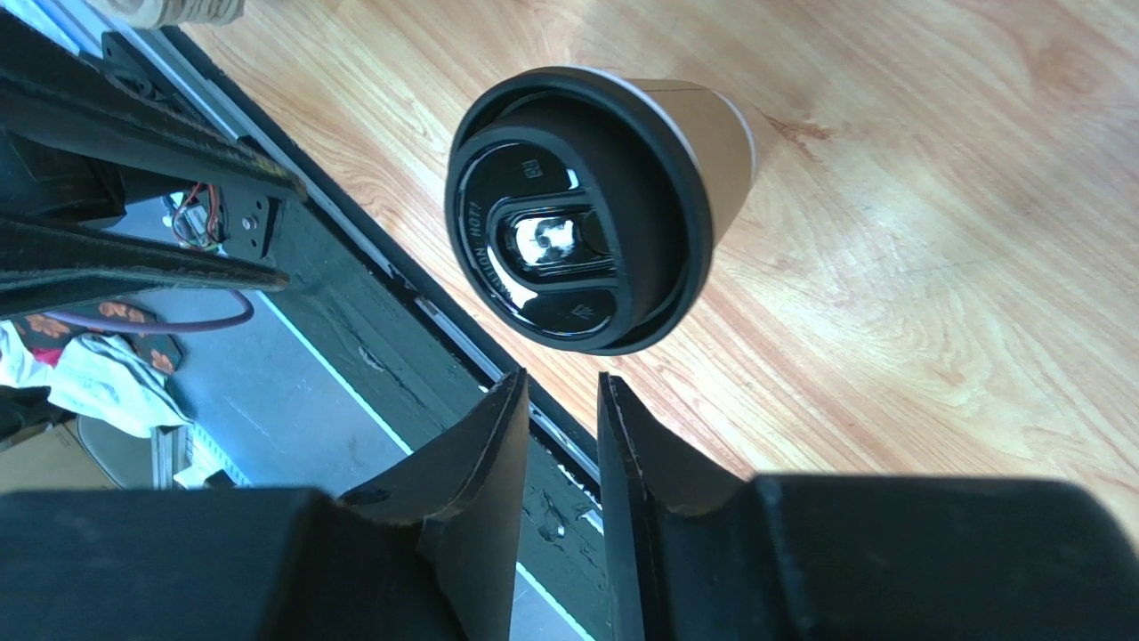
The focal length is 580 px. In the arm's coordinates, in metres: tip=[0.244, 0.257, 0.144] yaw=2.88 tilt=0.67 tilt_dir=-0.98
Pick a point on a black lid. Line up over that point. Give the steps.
Black lid: at (571, 228)
Where the gripper would land: (602, 346)
Offset right in the picture ≈ -0.008 m
Offset up in the picture ≈ 0.035 m
Picture right, in the arm's axes = (cos(yaw), sin(yaw)) = (cos(2.88), sin(2.88)) = (-0.966, 0.259)
Picture up, in the arm's axes = (-sin(yaw), cos(yaw)) = (-0.259, -0.966)
Move = offset right × picture right + offset up × picture up = -0.008 × (-0.966, 0.259) + 0.035 × (-0.259, -0.966) = (-0.001, -0.036) m
New position = tip + move = (0.244, 0.257) + (-0.001, -0.036) = (0.243, 0.221) m
Distance to move = √((-0.001)² + (-0.036)²) = 0.036 m
Lined up before moving (within 0.02 m)? 0.036 ≥ 0.02, so no
